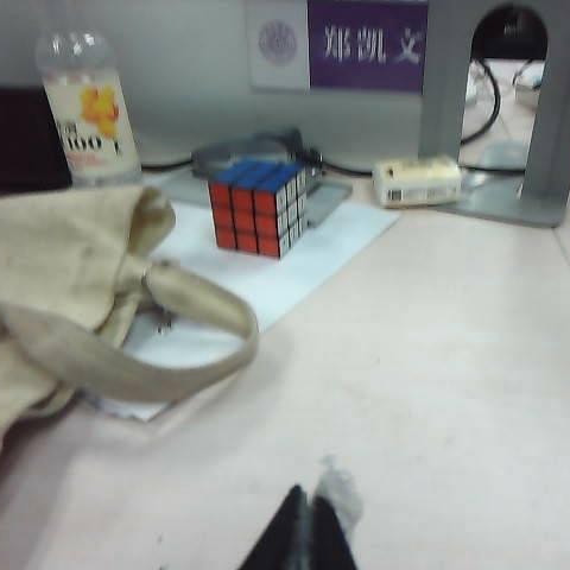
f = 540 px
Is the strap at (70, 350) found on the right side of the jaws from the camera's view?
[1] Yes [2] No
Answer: 2
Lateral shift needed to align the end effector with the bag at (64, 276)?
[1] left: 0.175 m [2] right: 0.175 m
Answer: 1
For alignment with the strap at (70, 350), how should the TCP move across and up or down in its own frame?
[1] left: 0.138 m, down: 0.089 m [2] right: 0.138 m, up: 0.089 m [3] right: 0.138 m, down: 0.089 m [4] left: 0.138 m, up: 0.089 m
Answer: 1
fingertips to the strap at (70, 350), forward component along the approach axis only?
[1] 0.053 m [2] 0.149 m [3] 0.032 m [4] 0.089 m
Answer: 2
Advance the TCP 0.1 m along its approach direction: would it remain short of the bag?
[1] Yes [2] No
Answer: 1
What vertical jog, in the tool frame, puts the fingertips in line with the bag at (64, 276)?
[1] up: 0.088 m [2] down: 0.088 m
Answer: 2
